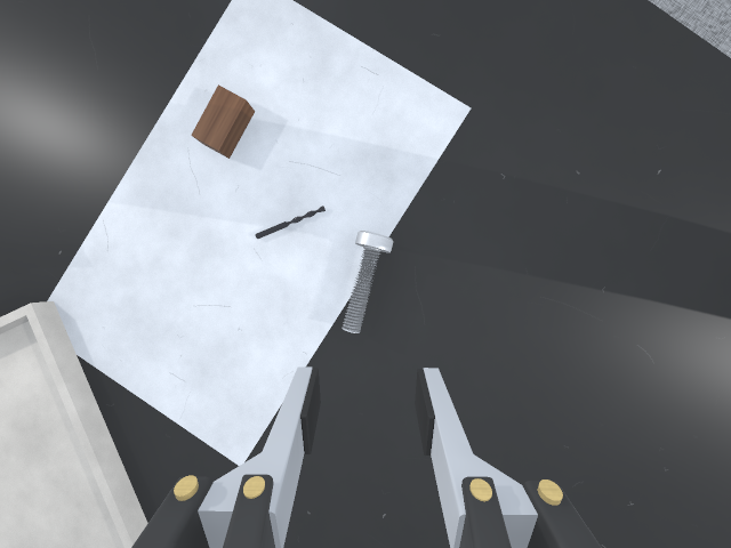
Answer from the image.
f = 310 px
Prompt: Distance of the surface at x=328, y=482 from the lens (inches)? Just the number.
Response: 10.6

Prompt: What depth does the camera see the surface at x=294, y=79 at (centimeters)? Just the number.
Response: 27.1

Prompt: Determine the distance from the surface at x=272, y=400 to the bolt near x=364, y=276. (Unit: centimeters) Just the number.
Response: 14.0

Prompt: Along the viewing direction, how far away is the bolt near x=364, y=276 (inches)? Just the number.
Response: 9.7

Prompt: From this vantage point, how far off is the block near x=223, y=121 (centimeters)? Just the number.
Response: 25.6

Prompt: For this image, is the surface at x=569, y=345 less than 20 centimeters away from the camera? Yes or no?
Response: No.

